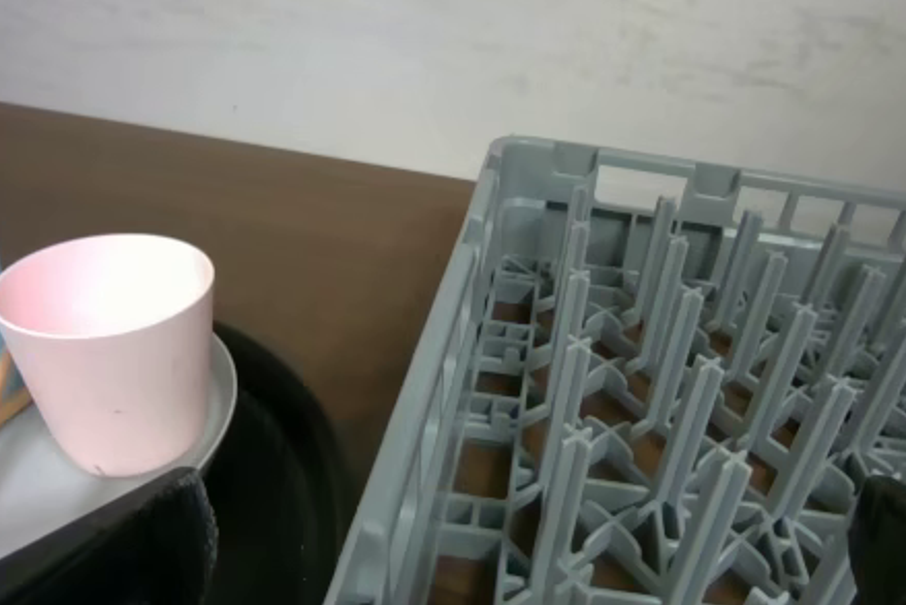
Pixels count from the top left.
(1) real length of the pinkish-white cup at pixel (x=108, y=345)? Tell me briefly.
Solution: around 4.1 inches
(2) What is the distance between the camera and the pinkish-white cup at pixel (x=108, y=345)? Answer in a sentence.
Solution: The depth is 9.5 inches.
